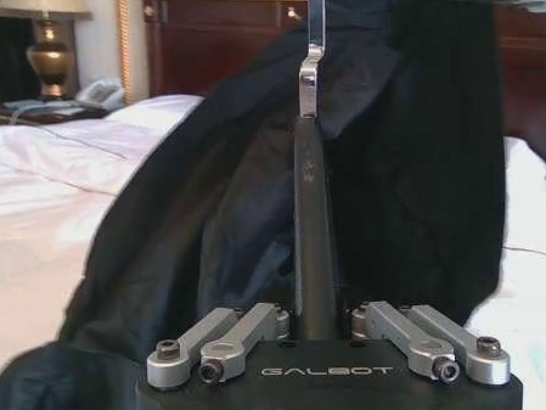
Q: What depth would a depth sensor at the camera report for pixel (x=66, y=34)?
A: 8.4 feet
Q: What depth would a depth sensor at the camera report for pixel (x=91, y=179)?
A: 4.0 feet
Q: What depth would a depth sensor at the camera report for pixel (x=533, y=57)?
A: 5.0 feet
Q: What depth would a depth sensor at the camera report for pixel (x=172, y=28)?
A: 7.3 feet
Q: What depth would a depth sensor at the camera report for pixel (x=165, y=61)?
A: 7.6 feet
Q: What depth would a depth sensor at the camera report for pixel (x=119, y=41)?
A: 8.2 feet
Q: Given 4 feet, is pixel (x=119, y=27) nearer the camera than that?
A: no
